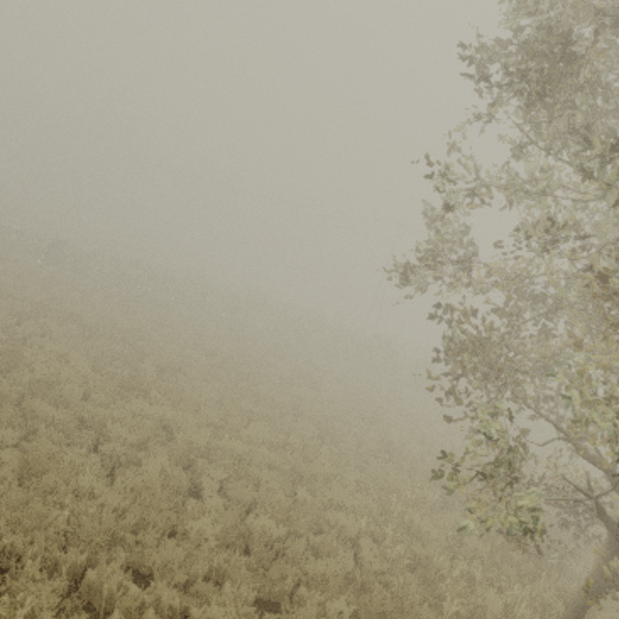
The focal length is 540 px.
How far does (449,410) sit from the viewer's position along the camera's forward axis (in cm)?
2650

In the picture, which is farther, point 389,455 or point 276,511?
point 389,455

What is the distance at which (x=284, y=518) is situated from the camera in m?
8.95

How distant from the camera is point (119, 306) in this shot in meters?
22.3

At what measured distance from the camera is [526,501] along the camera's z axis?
5303mm

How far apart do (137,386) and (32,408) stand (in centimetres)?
351

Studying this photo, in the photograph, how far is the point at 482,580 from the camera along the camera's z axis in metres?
9.16

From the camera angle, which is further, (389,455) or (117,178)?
(117,178)

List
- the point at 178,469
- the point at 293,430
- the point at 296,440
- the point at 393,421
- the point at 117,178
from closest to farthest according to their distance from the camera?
the point at 178,469 → the point at 296,440 → the point at 293,430 → the point at 393,421 → the point at 117,178

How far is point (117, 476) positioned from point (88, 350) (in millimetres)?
7380

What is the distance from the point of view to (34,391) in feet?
36.1

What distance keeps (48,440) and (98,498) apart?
1.62m

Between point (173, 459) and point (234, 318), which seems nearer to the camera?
point (173, 459)

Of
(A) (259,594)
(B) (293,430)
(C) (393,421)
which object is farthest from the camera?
(C) (393,421)

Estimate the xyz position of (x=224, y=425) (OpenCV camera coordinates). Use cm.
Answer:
(-204, 279, 1299)

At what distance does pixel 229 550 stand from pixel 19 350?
8.43m

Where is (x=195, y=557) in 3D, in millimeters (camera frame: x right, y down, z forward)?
(-1564, 3412, 7439)

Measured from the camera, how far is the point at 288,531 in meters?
8.99

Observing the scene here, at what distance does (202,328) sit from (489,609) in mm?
19484

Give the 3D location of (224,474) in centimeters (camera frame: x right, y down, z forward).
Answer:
(-162, 315, 1031)

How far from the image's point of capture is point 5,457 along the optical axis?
26.0 ft

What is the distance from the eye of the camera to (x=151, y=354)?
16.3 meters
